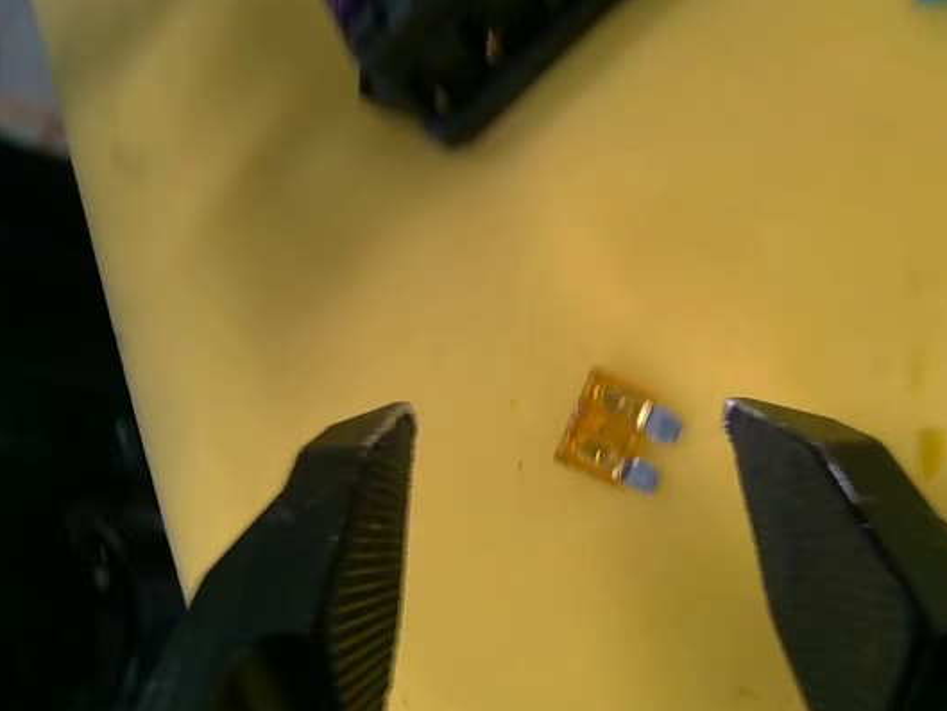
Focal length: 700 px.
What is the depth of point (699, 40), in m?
0.13
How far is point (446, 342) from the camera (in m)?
0.15
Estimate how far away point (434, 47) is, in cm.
13.7
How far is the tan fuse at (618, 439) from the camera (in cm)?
12.4
